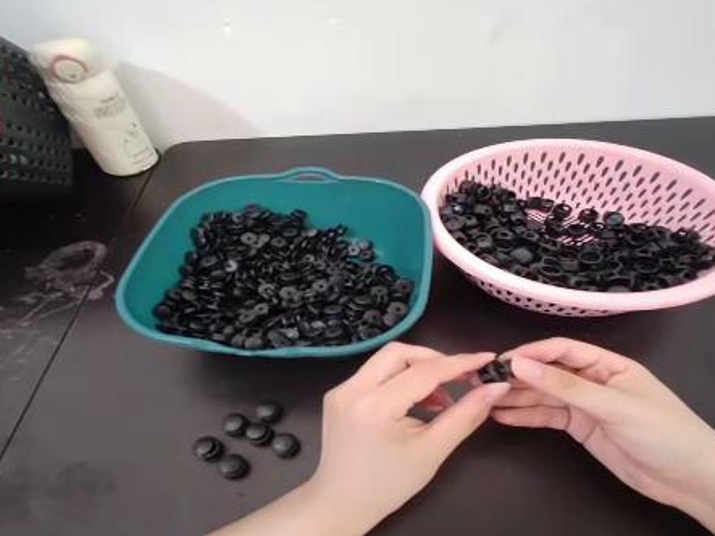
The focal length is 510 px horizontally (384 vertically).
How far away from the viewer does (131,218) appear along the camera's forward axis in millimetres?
533

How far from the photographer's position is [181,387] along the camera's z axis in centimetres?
38.2

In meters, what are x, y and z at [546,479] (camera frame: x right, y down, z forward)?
(0.120, 0.179, 0.339)

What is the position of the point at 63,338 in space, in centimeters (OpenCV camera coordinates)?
(-24.4, 7.7, 42.1)

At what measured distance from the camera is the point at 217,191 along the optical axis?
43.6 cm

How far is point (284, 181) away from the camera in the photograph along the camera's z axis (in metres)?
0.432

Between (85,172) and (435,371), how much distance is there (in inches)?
20.13

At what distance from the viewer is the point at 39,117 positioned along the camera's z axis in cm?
48.6

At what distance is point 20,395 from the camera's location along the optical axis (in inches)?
15.18

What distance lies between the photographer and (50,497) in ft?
1.081

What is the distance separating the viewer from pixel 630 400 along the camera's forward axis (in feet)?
0.863

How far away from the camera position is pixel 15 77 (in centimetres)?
44.9

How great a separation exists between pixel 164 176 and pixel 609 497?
0.575 metres

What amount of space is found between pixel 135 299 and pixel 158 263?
0.054 m

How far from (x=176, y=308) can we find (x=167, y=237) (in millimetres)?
76

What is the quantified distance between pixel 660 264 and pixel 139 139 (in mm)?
534

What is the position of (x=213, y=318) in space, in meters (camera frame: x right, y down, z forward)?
(-0.108, 0.050, 0.381)
